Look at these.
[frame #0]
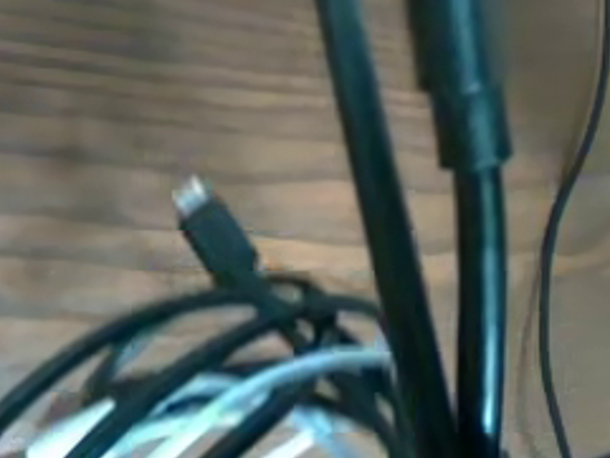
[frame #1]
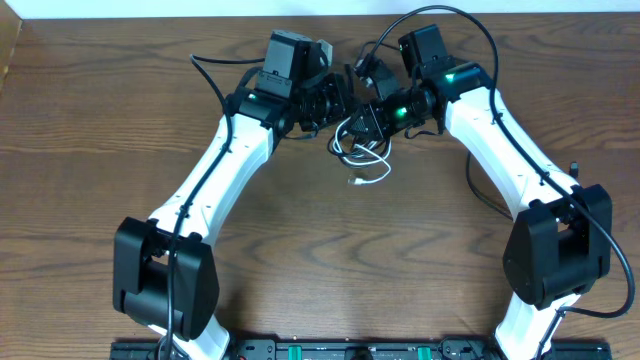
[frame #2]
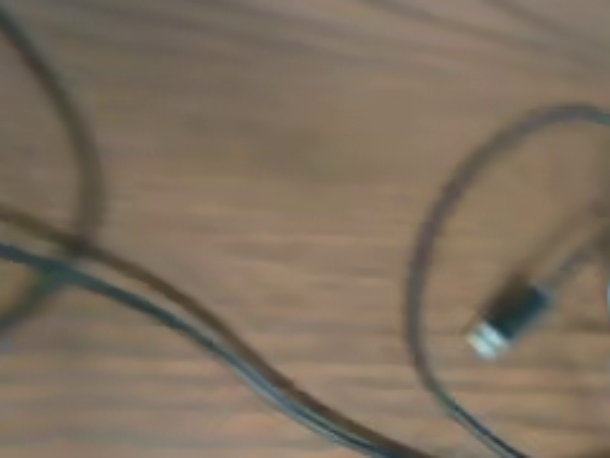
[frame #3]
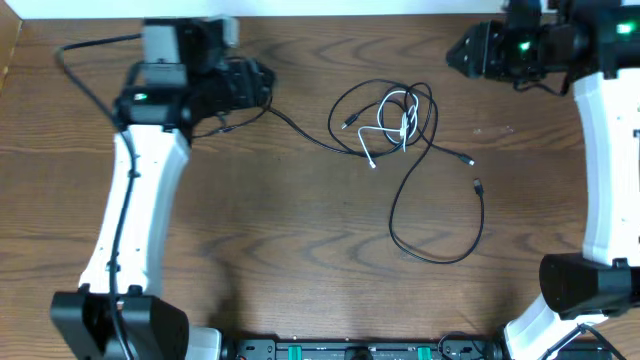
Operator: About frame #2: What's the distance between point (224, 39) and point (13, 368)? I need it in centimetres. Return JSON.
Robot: {"result_cm": 15.9}
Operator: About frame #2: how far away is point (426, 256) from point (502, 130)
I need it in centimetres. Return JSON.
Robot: {"result_cm": 8.0}
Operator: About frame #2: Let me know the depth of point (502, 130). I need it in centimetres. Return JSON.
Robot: {"result_cm": 40.2}
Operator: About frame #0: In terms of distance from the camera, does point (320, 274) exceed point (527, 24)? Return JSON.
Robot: {"result": false}
